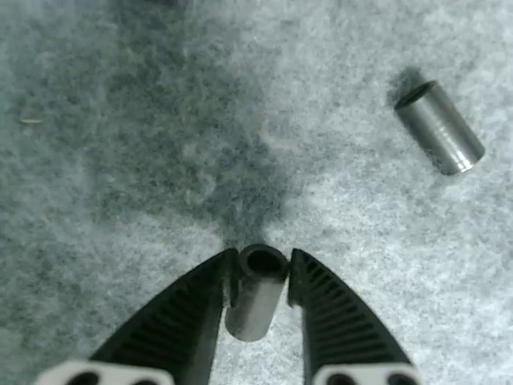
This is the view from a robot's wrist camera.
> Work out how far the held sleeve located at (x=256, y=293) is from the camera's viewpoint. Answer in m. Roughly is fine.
approximately 0.12 m
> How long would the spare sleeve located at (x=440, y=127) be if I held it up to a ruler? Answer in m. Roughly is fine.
approximately 0.04 m
